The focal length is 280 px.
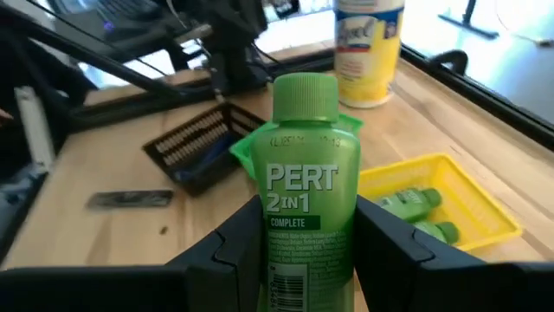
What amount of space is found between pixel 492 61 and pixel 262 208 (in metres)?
2.692

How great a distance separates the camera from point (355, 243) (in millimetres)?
91

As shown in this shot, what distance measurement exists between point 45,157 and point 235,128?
33.3cm

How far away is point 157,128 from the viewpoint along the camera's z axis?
0.529 m

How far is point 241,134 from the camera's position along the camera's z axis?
1.535ft

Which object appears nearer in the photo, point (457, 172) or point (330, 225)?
point (330, 225)

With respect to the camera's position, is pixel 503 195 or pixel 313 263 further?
pixel 503 195

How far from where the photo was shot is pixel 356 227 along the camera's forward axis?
90mm

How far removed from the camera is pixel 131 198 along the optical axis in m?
0.400

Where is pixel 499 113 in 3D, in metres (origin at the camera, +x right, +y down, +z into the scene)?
(0.341, -0.068, 0.438)

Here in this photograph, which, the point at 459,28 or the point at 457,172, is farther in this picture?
the point at 459,28

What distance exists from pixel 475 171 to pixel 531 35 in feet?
9.589

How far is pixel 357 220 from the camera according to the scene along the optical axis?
89mm

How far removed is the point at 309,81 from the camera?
0.088 m

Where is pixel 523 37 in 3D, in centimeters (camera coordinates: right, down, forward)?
(202.7, -100.1, 235.2)

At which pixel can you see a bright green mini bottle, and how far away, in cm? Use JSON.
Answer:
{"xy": [305, 173], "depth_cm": 8.4}

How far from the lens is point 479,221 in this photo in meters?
0.277

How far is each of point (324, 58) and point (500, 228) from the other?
490 millimetres
